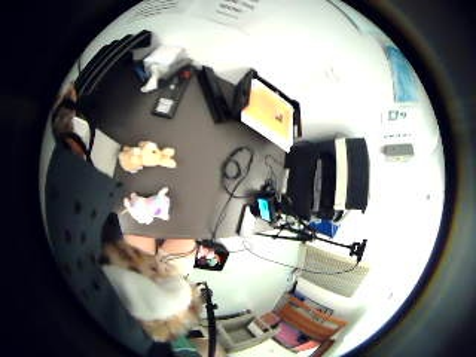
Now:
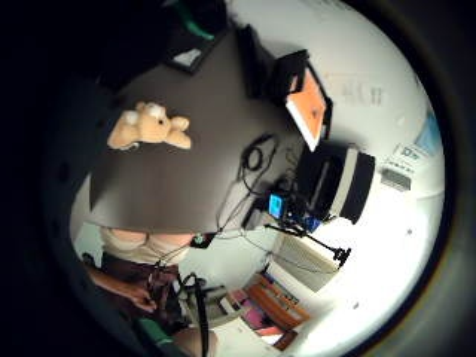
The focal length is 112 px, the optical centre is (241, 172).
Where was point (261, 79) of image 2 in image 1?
[220, 107]
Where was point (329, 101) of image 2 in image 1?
[295, 103]
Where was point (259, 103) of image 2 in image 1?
[226, 125]
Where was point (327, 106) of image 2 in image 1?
[294, 107]
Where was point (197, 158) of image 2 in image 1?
[182, 175]
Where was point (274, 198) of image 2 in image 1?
[260, 201]
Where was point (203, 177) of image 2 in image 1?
[190, 188]
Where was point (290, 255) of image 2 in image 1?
[317, 266]
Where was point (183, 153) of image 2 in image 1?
[172, 172]
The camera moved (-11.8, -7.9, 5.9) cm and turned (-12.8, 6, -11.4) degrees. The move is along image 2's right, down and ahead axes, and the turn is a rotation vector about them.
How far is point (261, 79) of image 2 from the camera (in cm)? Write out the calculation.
Match in image 1: (220, 107)
Lens distortion: too large to triangulate
Depth ≈ 27.2 cm
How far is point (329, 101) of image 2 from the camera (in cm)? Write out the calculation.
Match in image 1: (295, 103)
Lens distortion: too large to triangulate
Depth ≈ 42.7 cm
